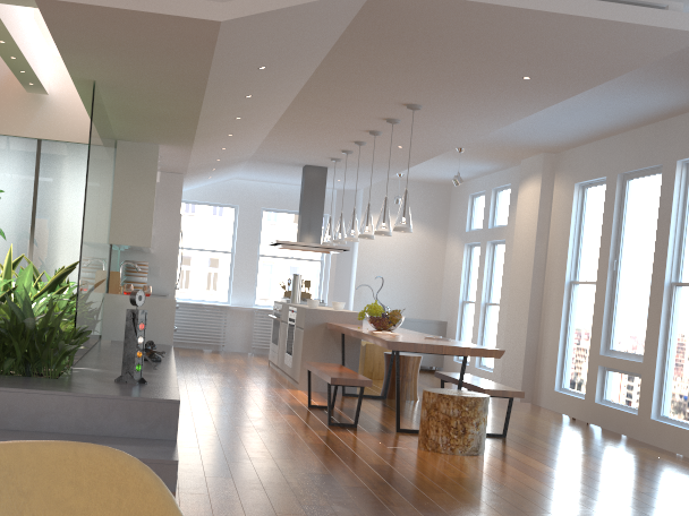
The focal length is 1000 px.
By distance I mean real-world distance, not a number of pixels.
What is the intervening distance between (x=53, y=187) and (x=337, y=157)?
10.4 feet

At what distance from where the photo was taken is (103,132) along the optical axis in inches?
306

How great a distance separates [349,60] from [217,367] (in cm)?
602

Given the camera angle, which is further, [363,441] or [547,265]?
[547,265]

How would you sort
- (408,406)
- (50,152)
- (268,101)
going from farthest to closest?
(50,152) > (408,406) > (268,101)

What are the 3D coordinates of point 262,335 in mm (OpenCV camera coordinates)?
(-1219, 1152, 14835)

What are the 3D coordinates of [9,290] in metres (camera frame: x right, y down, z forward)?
(-2.14, 0.21, 6.38)

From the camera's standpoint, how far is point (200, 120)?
798 centimetres

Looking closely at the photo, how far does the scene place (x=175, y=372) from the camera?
268 inches

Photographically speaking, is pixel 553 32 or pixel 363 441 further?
pixel 363 441

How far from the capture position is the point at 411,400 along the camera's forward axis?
9.99 metres

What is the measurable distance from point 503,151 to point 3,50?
5.39 m

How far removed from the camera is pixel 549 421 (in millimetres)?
9244

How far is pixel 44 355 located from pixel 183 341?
346 inches

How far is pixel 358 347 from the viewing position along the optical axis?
10.1 metres

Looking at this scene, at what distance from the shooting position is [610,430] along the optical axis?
8.96 meters

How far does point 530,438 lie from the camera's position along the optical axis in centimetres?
791

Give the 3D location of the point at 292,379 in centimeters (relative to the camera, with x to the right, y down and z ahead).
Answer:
(-55, 129, 1059)

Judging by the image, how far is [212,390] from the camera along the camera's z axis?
30.3 feet

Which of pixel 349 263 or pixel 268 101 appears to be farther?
pixel 349 263

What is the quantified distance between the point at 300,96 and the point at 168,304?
2.69m

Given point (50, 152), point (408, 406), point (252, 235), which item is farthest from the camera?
point (252, 235)

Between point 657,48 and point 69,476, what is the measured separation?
4882mm
